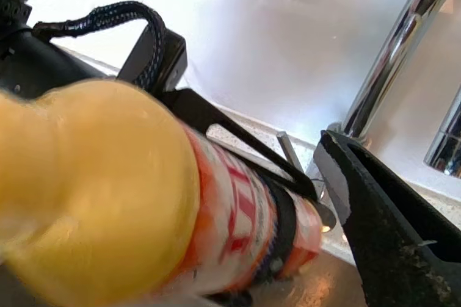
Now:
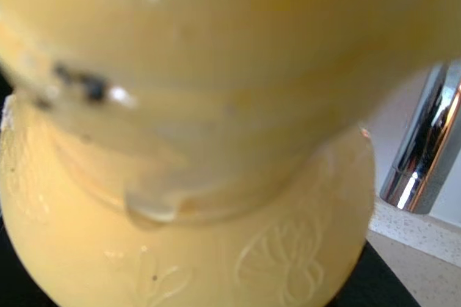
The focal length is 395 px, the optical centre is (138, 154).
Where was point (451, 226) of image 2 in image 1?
out of view
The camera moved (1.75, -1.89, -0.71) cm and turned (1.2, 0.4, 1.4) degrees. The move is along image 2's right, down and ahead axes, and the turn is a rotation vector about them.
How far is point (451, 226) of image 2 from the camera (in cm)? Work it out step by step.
Same point in image 1: out of view, so can't triangulate
Depth ≈ 43.2 cm
